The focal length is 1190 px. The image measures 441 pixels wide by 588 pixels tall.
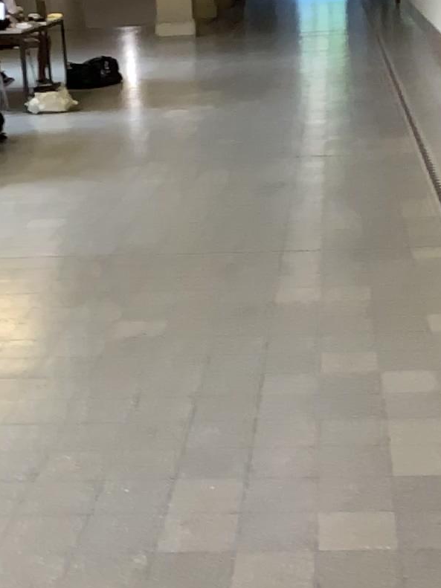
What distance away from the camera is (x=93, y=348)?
173 inches

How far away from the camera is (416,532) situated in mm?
2981

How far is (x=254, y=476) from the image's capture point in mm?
3332

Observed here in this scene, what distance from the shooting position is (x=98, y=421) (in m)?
3.76

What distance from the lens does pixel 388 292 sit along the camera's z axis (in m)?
4.79

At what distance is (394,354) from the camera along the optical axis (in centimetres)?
418

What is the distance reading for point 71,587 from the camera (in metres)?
2.82
